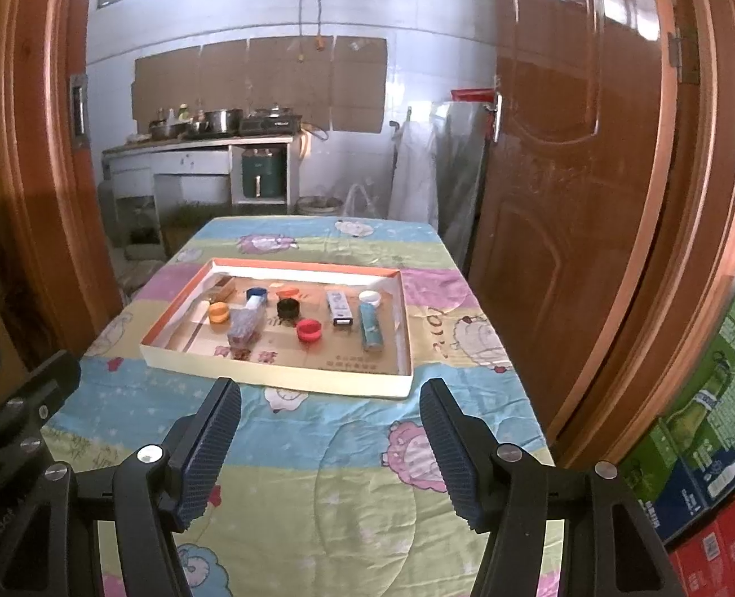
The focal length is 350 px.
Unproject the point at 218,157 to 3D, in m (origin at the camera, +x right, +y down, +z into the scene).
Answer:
(-0.787, -0.764, 1.645)

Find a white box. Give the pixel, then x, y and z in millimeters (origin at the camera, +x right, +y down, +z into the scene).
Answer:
(340, 308), at (-36, 13, 454)

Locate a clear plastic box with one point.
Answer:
(244, 324)

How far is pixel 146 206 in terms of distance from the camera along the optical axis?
1.787 m

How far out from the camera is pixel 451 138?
1862 millimetres

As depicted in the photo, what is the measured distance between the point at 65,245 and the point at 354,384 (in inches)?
15.13

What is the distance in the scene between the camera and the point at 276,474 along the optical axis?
0.258 metres

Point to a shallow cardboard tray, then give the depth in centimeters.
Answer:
(283,370), 32.8 centimeters

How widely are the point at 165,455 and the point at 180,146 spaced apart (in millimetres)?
1967

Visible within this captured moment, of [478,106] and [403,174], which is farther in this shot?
[403,174]

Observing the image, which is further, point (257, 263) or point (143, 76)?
point (143, 76)

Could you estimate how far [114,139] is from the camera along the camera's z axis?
1.907m

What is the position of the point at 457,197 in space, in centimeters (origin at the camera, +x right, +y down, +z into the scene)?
(47.5, -51.9, 171.1)

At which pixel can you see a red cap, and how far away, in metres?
[309,330], 0.416 metres

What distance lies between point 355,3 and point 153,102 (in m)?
1.551

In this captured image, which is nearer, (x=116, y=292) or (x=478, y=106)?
(x=116, y=292)

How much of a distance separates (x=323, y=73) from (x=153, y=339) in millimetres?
2132

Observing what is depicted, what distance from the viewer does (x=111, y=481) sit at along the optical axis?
0.197 ft

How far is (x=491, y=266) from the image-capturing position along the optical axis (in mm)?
1143

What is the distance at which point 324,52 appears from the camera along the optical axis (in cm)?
181.0

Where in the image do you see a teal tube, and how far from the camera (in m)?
[372,332], 0.419 m

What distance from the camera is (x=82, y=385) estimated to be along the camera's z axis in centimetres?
29.2
